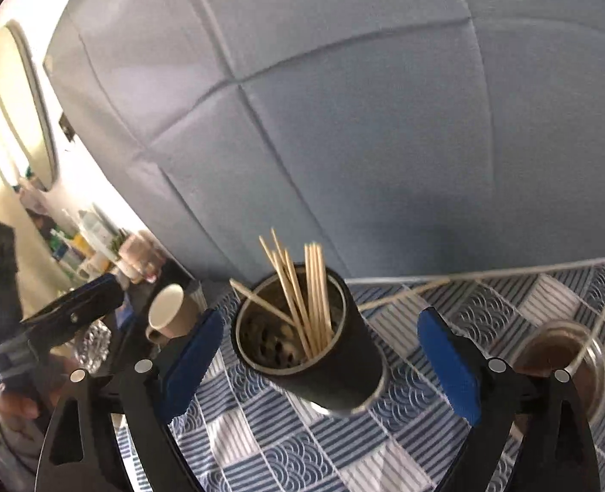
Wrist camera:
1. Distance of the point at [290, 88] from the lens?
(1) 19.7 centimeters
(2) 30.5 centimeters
1
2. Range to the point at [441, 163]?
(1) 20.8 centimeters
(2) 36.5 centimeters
1
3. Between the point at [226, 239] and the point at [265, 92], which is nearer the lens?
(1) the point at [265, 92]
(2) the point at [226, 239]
1
